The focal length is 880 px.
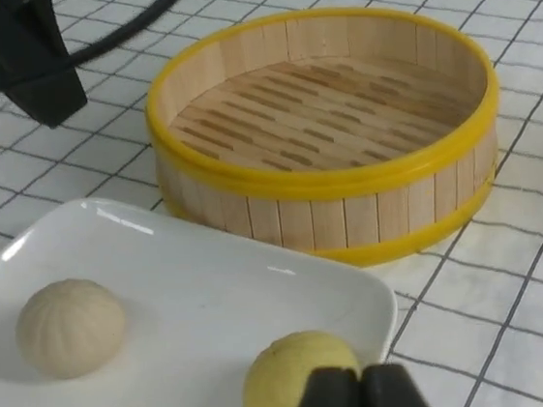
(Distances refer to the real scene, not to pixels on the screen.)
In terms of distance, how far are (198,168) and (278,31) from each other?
18.3 cm

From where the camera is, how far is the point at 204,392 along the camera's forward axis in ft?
1.41

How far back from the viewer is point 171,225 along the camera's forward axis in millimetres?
520

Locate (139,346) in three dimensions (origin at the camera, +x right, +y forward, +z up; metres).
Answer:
(-0.069, 0.464, -0.075)

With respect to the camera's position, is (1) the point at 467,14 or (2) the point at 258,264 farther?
(1) the point at 467,14

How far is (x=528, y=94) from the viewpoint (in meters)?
0.64

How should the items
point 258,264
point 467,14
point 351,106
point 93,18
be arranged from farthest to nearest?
1. point 93,18
2. point 467,14
3. point 351,106
4. point 258,264

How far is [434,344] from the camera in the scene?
1.476ft

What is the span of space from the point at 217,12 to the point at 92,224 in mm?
352

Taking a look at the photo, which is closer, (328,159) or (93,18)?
(328,159)

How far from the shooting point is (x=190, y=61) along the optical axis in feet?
2.00

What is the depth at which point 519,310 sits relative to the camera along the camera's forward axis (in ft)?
1.52

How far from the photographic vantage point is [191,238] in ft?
1.69

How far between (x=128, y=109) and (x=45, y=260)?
20.2cm

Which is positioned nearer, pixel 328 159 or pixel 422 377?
pixel 422 377

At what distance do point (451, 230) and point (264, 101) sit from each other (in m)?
0.16

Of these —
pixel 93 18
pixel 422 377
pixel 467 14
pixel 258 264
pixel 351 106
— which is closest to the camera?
pixel 422 377

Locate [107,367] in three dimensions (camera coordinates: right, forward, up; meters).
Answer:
(-0.084, 0.456, -0.084)

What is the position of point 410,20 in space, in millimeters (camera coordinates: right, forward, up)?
(96, 601, 126)

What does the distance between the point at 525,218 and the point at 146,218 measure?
0.749ft

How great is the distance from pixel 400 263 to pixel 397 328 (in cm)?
5.4

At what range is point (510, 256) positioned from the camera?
0.50 meters

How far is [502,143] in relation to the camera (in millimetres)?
593
